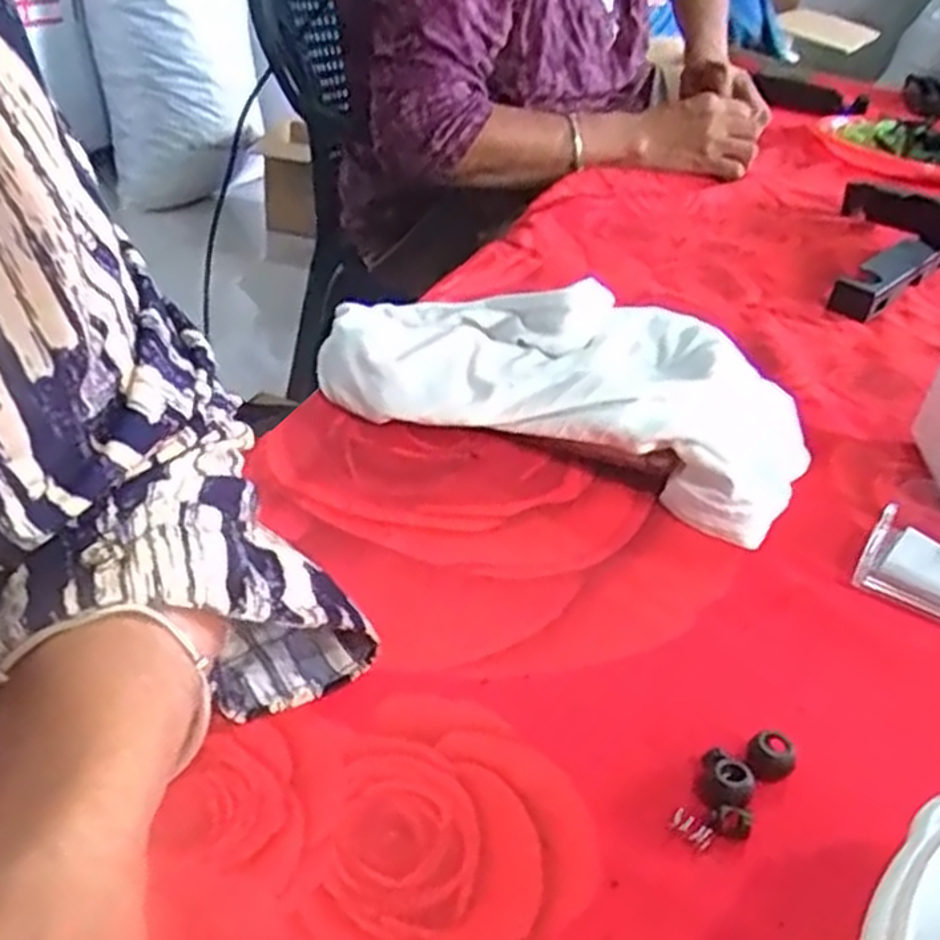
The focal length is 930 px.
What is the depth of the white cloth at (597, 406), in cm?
46.1
